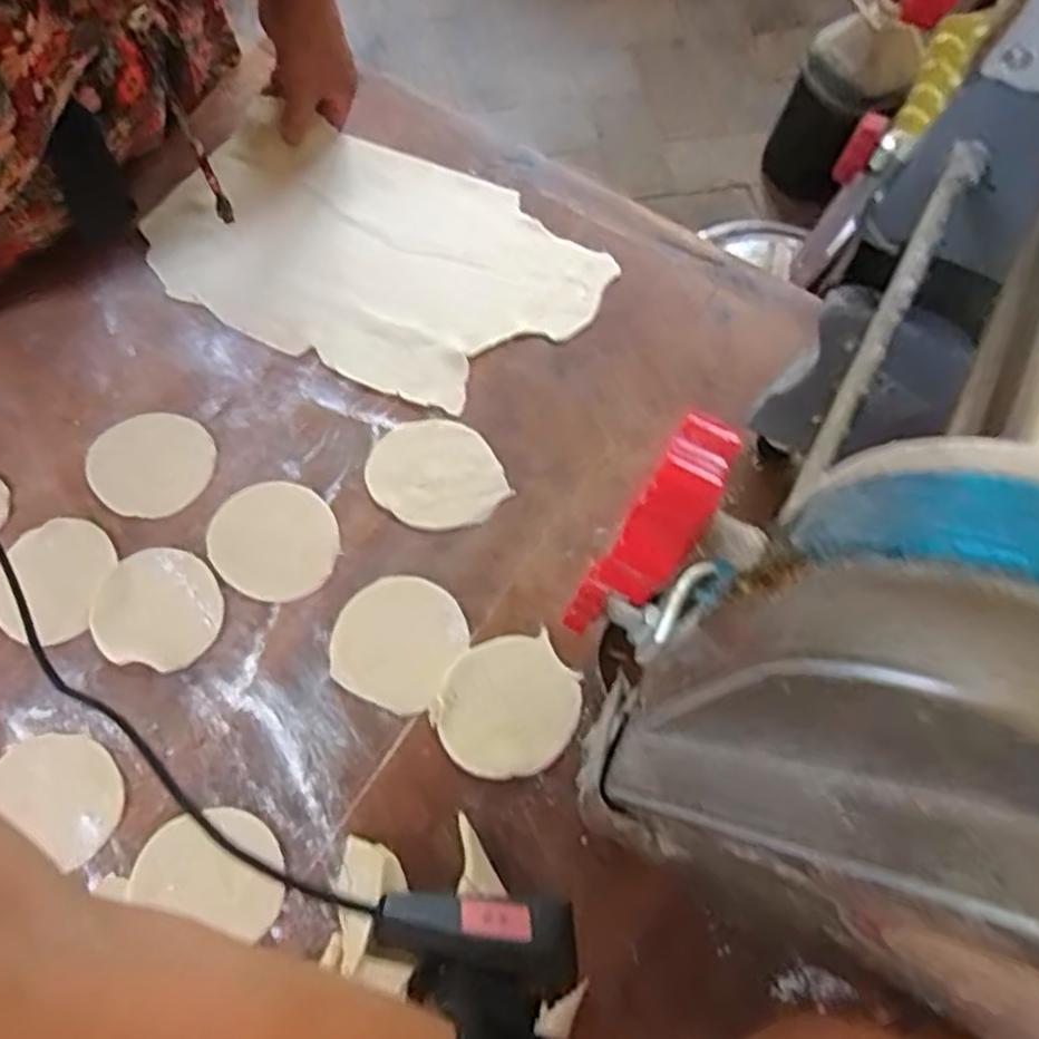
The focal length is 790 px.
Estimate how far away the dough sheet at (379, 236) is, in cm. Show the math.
Opposite edges: (184, 181), (570, 339)
True span ≈ 31.7 cm
Apparent span = √((570 − 184)² + (339 − 181)²) = 417 px
Distance = focal length × true span / apparent span = 790 × 31.7 / 417 = 60.1 cm
